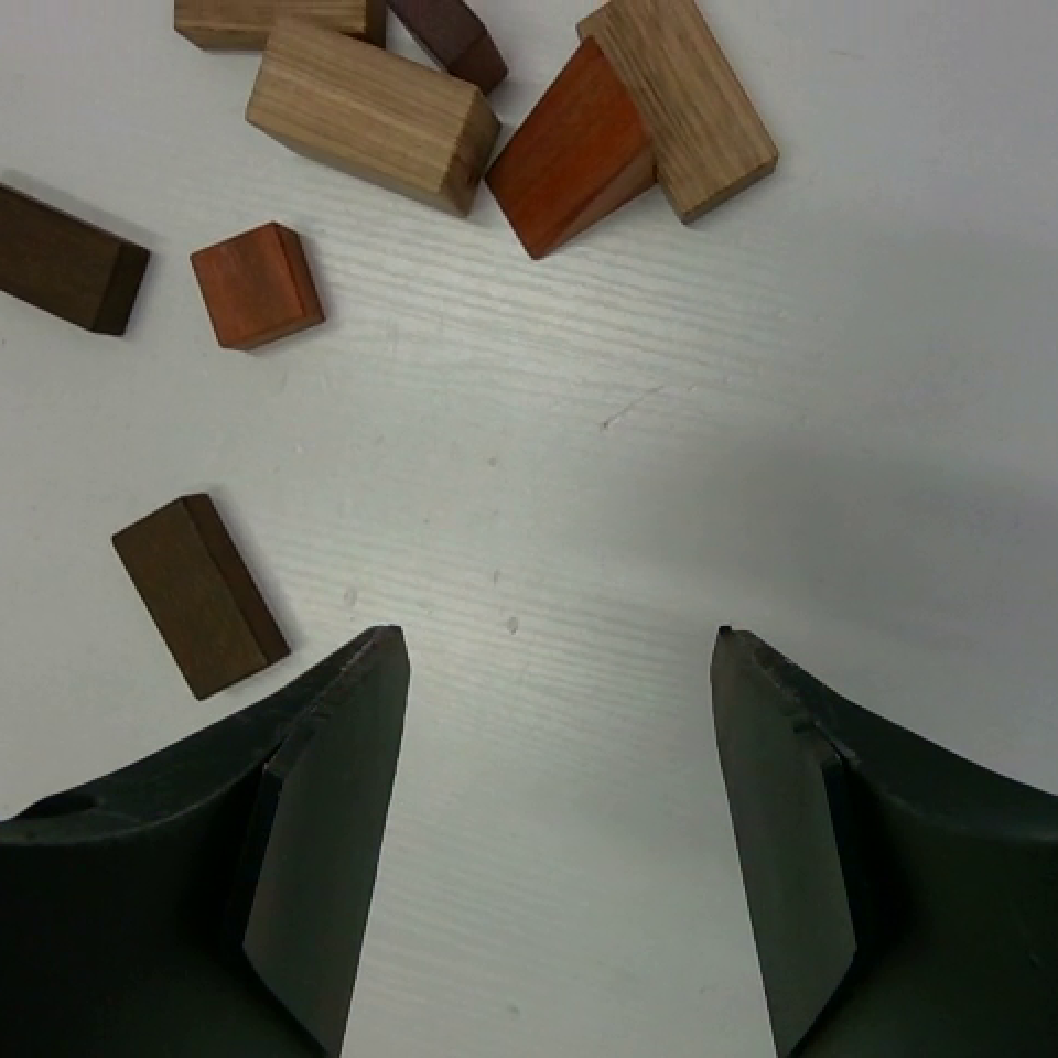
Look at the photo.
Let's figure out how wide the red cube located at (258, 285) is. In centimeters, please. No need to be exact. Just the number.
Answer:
3
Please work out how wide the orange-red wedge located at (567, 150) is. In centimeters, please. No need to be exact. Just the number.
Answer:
3
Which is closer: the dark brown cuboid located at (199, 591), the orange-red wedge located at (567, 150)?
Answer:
orange-red wedge
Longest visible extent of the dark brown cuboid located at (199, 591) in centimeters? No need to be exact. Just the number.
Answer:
6
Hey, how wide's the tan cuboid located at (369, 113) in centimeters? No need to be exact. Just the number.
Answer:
3
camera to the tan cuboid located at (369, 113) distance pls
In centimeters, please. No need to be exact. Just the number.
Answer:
23
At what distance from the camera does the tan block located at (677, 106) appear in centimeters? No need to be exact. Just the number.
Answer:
23
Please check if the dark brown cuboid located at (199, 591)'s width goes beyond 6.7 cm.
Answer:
No
